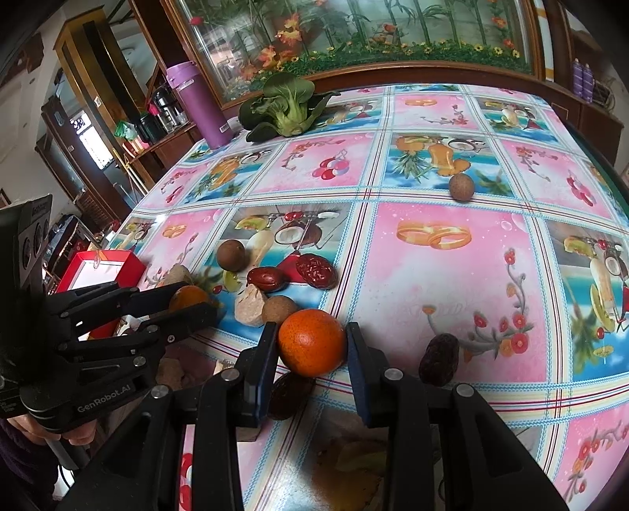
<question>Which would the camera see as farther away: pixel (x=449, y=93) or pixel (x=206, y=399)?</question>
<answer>Pixel (x=449, y=93).</answer>
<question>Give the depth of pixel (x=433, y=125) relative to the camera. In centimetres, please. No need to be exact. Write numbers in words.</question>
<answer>Twenty-five centimetres.</answer>
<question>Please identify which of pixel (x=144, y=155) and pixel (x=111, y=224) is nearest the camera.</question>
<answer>Pixel (x=144, y=155).</answer>
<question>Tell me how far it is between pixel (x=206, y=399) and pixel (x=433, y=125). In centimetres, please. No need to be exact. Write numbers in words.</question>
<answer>Thirty-six centimetres.</answer>
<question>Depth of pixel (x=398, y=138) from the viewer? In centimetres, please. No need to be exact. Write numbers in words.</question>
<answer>Twenty-five centimetres.</answer>
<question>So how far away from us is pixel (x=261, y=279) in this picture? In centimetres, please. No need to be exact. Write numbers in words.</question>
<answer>Sixteen centimetres.</answer>
